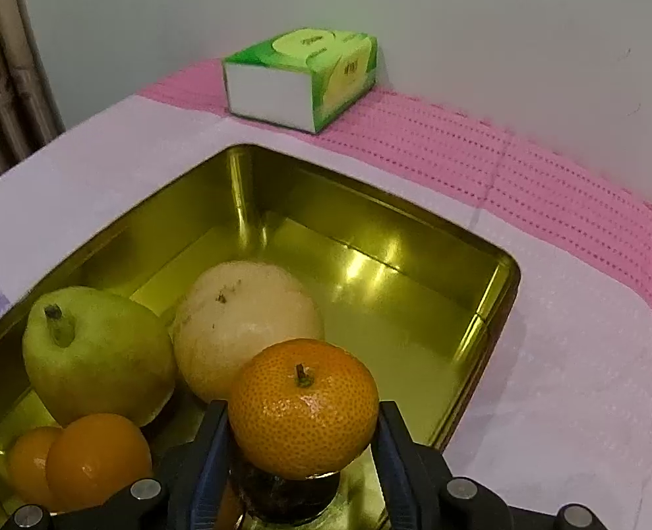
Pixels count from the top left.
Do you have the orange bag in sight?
no

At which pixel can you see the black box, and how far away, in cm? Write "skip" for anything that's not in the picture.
skip

What's the straight distance from the point at (498, 26) over to the point at (231, 274)? (Unit: cm)
32.9 cm

Locate the green pear and estimate the distance from the camera (cm). Write "skip" for anything that's not in the picture.
(101, 356), 12.3 cm

How much further from the camera does the point at (436, 66) appear to be than the tangerine seen at (305, 409)? (Unit: cm)
Write "skip" for anything that's not in the picture.
26.7 cm

What distance is the pale round pear from the camera at? (Unit: cm)
Write "skip" for anything that's not in the picture.
14.8 cm

